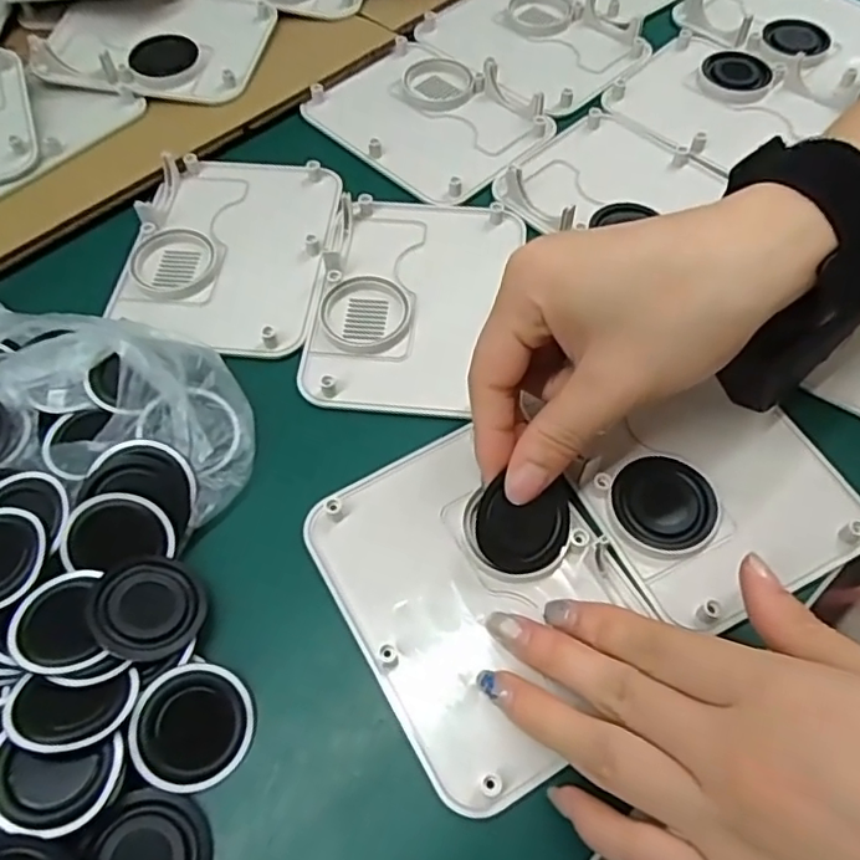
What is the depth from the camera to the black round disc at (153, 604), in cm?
24.6
